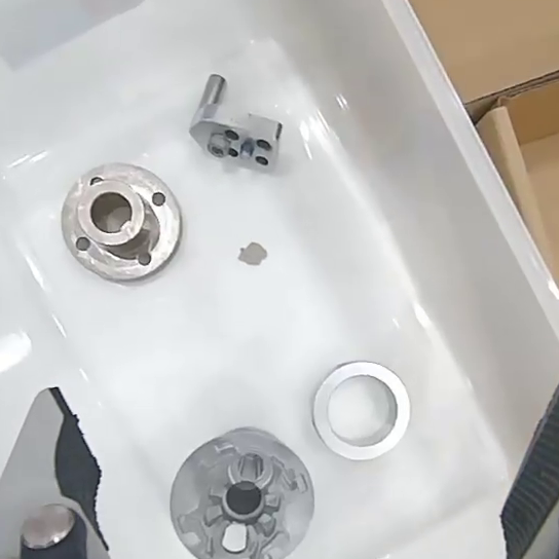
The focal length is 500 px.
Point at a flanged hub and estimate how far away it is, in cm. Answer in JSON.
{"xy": [119, 221], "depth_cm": 23.1}
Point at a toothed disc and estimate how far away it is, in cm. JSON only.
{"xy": [244, 504], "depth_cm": 20.1}
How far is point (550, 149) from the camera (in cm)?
27.3
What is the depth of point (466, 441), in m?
0.269
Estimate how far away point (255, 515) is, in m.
0.201
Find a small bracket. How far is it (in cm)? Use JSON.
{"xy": [238, 128], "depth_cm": 24.0}
